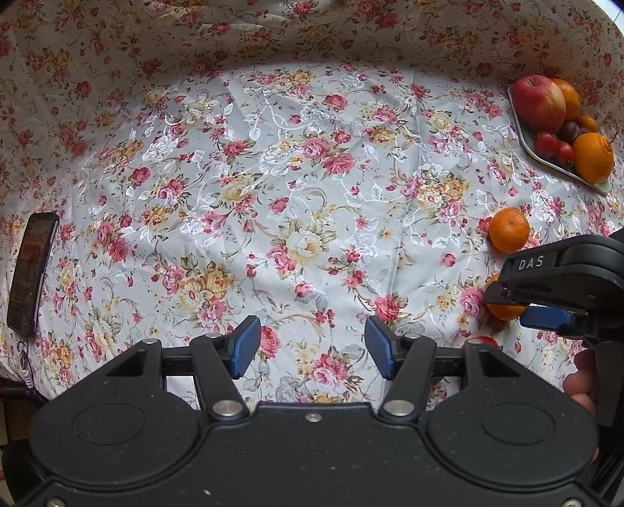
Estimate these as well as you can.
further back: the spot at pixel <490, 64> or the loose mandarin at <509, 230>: the spot at pixel <490, 64>
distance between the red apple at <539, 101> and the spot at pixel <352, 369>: 34.0 centimetres
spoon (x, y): spoon not found
